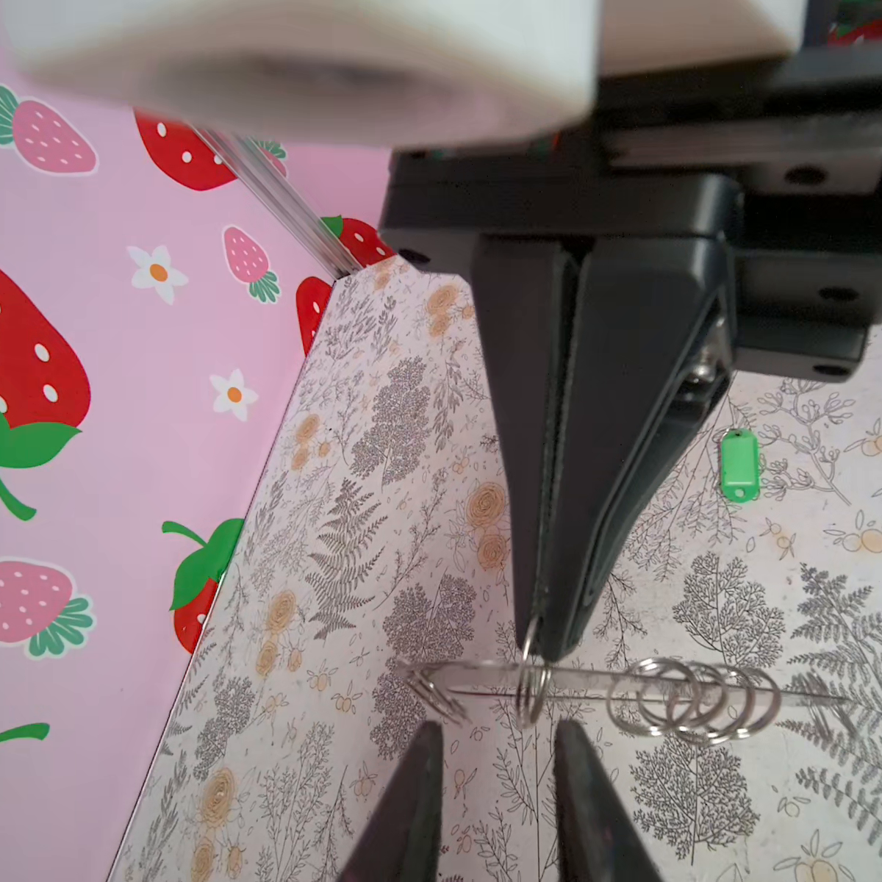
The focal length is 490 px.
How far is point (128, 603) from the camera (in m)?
0.510
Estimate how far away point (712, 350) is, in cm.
10.4
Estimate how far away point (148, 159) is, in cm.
57.5
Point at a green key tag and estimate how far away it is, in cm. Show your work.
Pixel: (739, 442)
Edge pixels: (740, 429), (740, 502)
Apparent span = 502 − 429 = 73 px
Actual span ≈ 4.6 cm
Depth = focal length × actual span ÷ apparent span = 490 × 4.6 ÷ 73 = 30.9 cm
